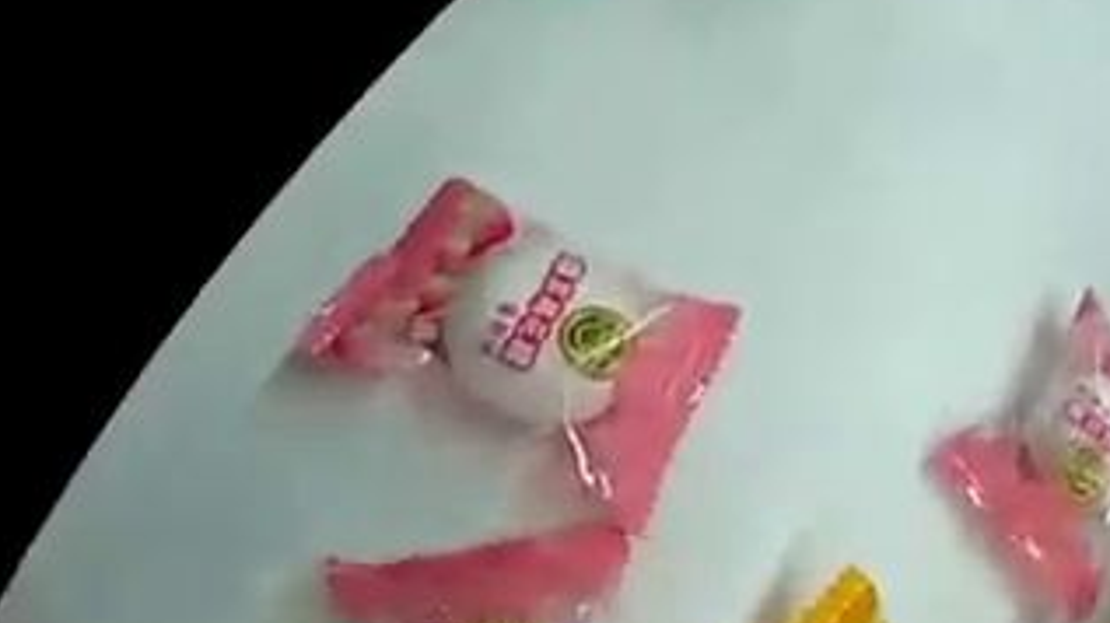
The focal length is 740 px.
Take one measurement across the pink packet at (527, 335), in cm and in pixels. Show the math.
True size ~ 7.0 cm
Edges: (379, 257), (688, 421)
Size in the image = sqrt((688 - 379)**2 + (421 - 257)**2) = 350 px
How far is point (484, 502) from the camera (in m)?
0.140
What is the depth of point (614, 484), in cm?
12.8
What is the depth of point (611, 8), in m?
0.202
